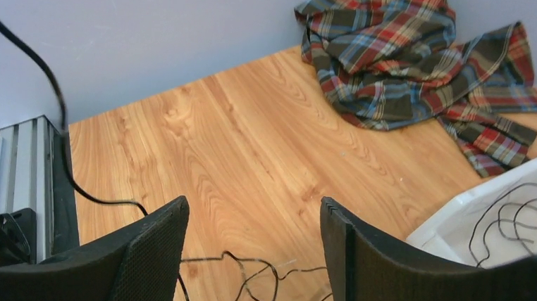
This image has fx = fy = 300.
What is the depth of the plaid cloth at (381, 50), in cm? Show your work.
True size ≈ 43.5 cm
Endpoints: (296, 16), (532, 112)
Size in the image = √((532 - 296)² + (112 - 16)²) = 255 px
Distance = focal length × true size / size in the image = 300 × 43.5 / 255 = 51.2 cm
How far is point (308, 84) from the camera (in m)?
0.534
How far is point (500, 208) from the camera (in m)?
0.350
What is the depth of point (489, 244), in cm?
32.5
